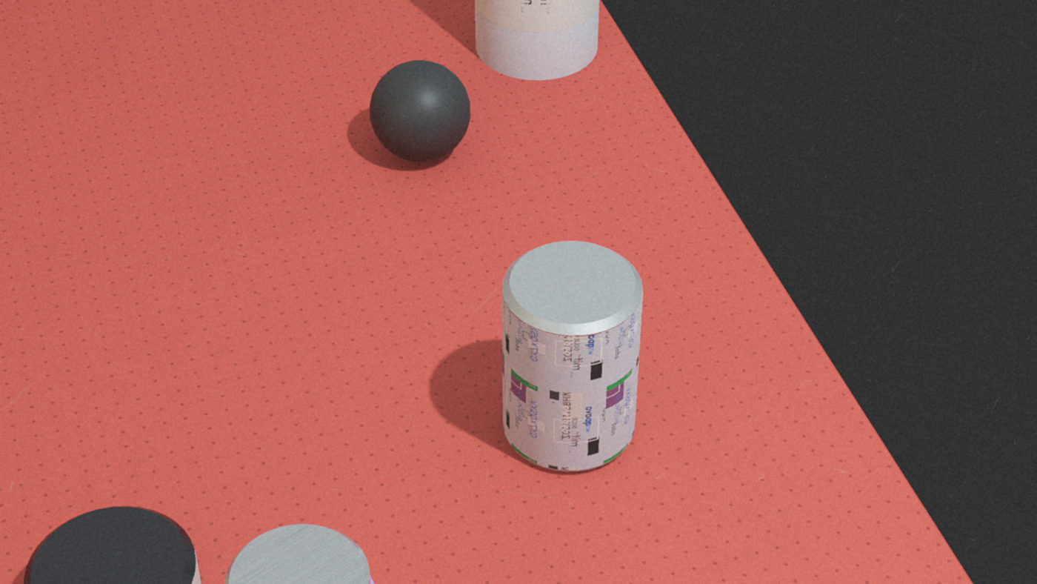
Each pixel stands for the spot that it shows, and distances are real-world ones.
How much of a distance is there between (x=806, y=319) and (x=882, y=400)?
176mm

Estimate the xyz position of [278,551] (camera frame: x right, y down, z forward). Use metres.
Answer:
(-0.100, 0.108, 0.755)

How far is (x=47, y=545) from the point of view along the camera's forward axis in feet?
2.980

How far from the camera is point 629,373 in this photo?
0.961m

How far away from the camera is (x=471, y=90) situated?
126.2cm

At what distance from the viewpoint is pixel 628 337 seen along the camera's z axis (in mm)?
941

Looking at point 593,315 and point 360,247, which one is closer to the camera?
point 593,315

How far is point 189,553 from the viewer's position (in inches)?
35.70

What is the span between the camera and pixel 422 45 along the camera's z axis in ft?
4.279

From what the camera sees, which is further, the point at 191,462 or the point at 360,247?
the point at 360,247

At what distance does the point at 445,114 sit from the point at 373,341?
0.567 ft

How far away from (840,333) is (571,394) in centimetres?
156.9

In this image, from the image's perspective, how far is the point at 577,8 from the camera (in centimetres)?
124.4

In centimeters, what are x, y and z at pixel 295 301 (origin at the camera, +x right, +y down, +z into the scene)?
(-13.6, 0.6, 109.8)

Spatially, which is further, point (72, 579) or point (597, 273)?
point (597, 273)

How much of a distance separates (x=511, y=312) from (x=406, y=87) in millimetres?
272

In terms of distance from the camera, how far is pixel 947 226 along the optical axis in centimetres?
263.3
